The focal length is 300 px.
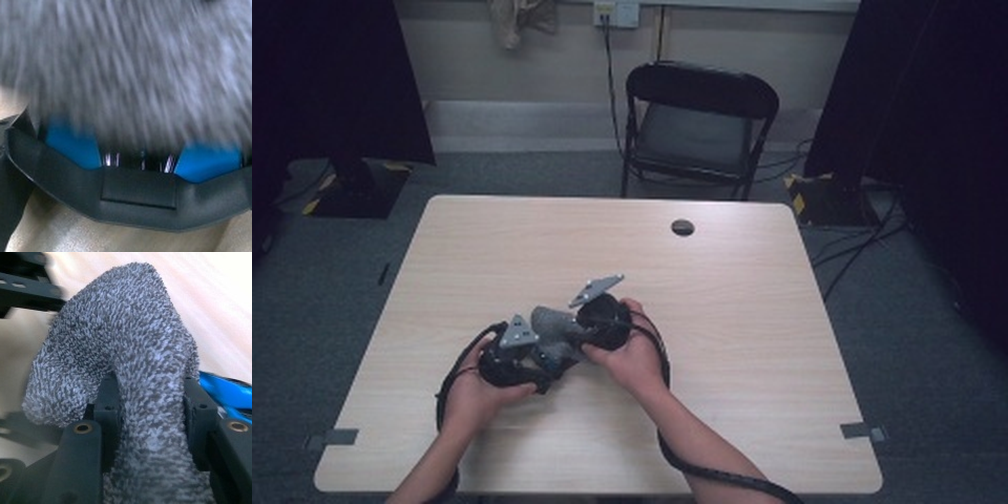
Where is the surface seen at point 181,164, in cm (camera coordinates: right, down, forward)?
(1.3, 0.9, 7.1)

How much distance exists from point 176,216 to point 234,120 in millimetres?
24

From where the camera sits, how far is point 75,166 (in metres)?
0.066

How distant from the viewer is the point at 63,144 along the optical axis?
0.234ft

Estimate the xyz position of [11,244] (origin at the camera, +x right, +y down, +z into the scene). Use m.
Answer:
(-0.036, 0.037, 0.094)

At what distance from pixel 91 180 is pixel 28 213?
0.046 metres

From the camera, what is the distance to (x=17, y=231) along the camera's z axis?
0.315ft

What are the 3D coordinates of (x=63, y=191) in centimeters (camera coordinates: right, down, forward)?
(-1.3, 1.4, 6.4)

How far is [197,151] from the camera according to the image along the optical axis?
0.071 m

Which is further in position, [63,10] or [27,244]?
[27,244]

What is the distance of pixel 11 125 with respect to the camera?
0.252ft

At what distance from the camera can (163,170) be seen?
71 millimetres

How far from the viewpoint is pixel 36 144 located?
0.069m

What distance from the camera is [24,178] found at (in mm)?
85

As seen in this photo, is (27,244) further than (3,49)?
Yes

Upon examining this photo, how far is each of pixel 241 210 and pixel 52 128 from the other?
46 millimetres

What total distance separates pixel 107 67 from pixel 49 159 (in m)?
0.025

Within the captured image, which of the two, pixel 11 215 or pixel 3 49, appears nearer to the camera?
pixel 3 49

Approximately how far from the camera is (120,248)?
0.097m

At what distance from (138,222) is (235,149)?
2.9 centimetres
